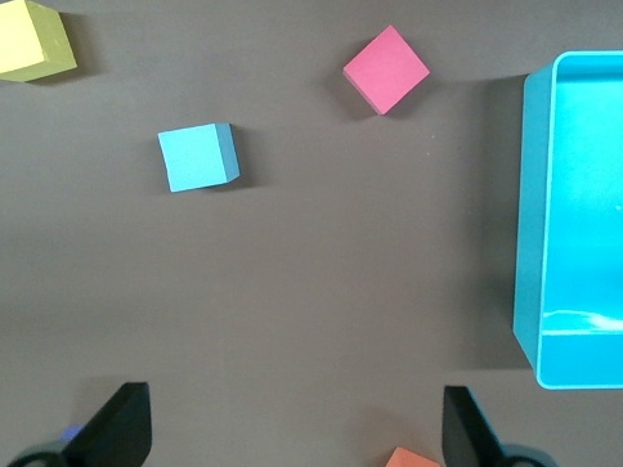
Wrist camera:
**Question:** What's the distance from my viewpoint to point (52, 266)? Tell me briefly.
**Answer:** In this image, the depth of point (52, 266) is roughly 59.7 cm.

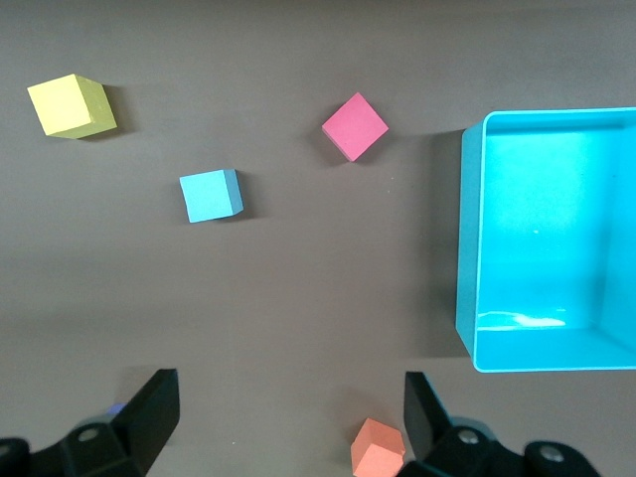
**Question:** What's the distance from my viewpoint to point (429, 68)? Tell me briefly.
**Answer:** In this image, the depth of point (429, 68) is roughly 51.7 cm.

